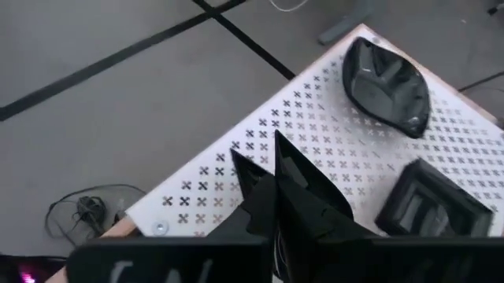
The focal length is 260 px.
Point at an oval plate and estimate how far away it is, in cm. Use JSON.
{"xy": [387, 82], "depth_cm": 22.2}
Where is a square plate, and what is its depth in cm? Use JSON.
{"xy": [432, 200], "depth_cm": 17.7}
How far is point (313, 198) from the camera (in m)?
0.08
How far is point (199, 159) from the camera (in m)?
0.18
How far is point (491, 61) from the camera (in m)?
2.24
